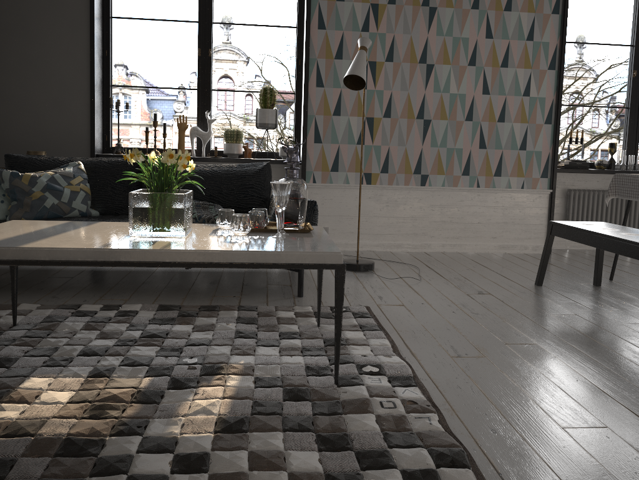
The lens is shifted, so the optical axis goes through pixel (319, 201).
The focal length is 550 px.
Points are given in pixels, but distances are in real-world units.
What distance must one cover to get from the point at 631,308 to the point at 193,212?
2.68m

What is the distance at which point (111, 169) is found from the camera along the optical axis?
3.66m

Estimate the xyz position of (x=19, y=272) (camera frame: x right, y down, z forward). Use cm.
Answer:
(-201, 47, 369)

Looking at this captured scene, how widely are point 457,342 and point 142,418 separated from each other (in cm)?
147

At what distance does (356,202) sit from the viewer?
16.2ft

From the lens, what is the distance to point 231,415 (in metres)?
1.75

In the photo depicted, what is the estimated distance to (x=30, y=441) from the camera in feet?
5.11

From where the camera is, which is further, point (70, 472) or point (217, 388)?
point (217, 388)

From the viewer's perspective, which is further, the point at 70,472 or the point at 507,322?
the point at 507,322

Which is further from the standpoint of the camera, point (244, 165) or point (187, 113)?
point (187, 113)

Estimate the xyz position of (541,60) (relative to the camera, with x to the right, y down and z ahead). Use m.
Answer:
(2.01, -1.28, 5.00)

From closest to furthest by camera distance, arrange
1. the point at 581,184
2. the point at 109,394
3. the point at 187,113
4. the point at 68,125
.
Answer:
the point at 109,394
the point at 68,125
the point at 581,184
the point at 187,113

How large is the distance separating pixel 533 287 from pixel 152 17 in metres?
34.7

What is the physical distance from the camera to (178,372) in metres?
2.07

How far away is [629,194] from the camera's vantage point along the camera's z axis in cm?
378

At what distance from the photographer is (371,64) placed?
15.9 ft

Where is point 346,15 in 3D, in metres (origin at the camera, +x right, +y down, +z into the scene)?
(0.23, -1.62, 4.79)

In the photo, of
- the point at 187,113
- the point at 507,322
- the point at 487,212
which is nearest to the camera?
the point at 507,322

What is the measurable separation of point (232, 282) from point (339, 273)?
1782mm

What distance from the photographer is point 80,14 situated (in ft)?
15.1

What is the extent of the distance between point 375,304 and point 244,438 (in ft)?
5.40

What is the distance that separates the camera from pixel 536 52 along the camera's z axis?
16.4 feet

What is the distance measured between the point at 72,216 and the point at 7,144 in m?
1.72
